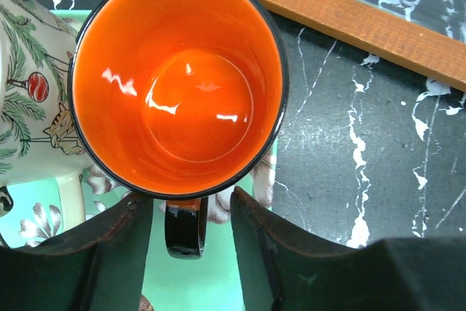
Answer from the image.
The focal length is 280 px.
How far laterally do the gripper fingers have to travel to be aligned with the green tray at (204,279) (millimeters)? No need to be exact. Write numbers in words.
Answer: right nine millimetres
State the distance between the gripper fingertips and the black handle at (185,232). (in millimeters) No need to be exact. Write numbers in words.
Answer: thirty millimetres
